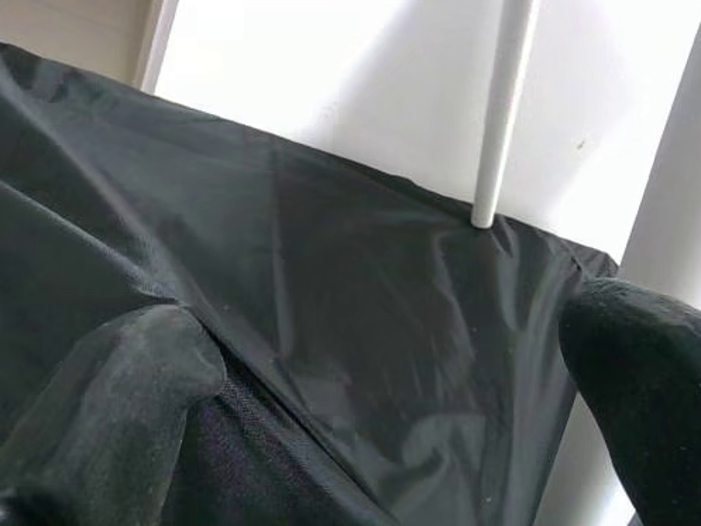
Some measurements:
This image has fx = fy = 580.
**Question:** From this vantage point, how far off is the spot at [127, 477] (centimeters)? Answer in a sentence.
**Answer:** From the lens, the spot at [127, 477] is about 6.6cm away.

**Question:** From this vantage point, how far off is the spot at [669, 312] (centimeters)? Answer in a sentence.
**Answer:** From the lens, the spot at [669, 312] is about 7.9cm away.

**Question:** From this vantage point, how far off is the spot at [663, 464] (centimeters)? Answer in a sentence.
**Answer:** From the lens, the spot at [663, 464] is about 7.2cm away.

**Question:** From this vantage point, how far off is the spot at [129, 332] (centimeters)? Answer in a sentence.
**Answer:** From the lens, the spot at [129, 332] is about 7.6cm away.

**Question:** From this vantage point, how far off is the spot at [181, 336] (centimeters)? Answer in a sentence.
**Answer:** From the lens, the spot at [181, 336] is about 8.7cm away.

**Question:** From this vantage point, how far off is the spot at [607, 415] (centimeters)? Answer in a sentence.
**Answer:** From the lens, the spot at [607, 415] is about 8.5cm away.

